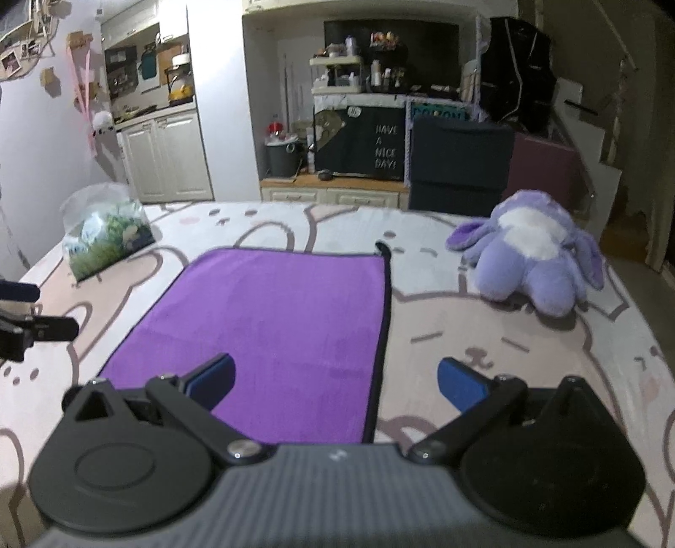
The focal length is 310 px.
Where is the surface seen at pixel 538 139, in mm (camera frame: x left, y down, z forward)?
(-1110, -812, 1330)

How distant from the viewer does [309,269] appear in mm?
402

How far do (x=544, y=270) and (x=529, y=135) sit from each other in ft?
5.480

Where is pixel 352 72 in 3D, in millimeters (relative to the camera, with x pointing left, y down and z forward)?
(-95, -1347, 1643)

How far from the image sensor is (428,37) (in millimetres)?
1566

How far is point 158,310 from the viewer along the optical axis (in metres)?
0.348

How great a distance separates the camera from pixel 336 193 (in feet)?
6.694

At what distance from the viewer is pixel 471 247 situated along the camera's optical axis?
406 mm

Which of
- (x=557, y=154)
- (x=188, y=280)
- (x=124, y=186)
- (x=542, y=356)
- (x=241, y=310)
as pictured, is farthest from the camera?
(x=557, y=154)

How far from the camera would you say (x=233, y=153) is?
2.003m

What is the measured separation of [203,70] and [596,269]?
7.633 ft

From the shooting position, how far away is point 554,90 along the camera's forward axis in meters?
1.229

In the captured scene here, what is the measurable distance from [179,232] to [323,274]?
0.309 m

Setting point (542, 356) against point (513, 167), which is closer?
point (542, 356)

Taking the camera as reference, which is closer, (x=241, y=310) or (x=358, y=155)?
(x=241, y=310)

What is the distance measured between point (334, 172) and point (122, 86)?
250.6cm

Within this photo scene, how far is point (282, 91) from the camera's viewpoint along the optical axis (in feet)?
6.697

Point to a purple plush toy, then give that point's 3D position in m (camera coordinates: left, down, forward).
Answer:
(536,257), at (-0.229, -0.034, 0.309)
